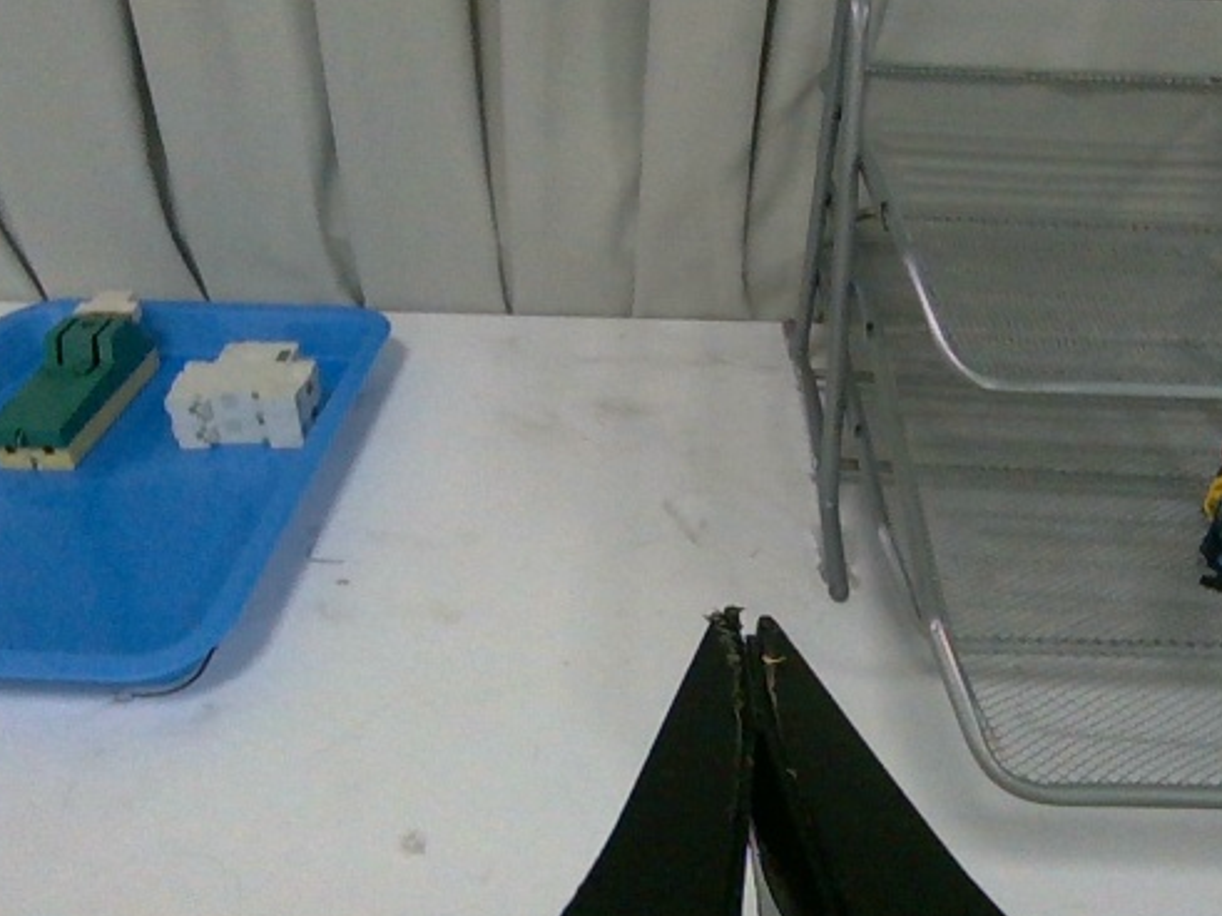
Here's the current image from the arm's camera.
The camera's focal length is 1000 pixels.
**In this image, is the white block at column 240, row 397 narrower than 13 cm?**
Yes

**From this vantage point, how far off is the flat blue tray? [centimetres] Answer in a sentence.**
In this image, the depth of the flat blue tray is roughly 50.9 cm.

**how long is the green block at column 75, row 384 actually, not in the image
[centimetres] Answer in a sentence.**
Measured along its longest side, the green block at column 75, row 384 is about 12.3 cm.

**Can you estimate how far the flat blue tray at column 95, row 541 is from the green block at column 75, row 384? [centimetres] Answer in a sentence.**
The green block at column 75, row 384 and the flat blue tray sit about 12.6 cm from each other.

